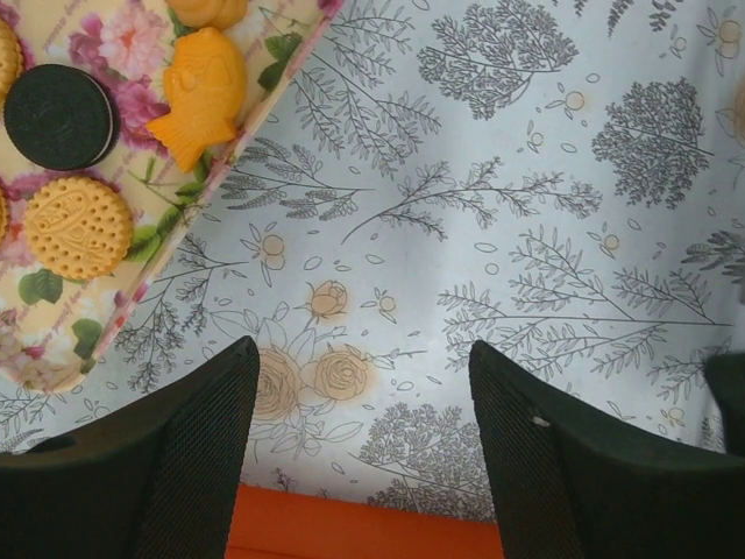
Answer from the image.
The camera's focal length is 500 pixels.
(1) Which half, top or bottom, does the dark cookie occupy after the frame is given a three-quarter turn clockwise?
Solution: bottom
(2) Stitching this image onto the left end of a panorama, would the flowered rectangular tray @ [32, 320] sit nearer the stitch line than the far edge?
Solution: no
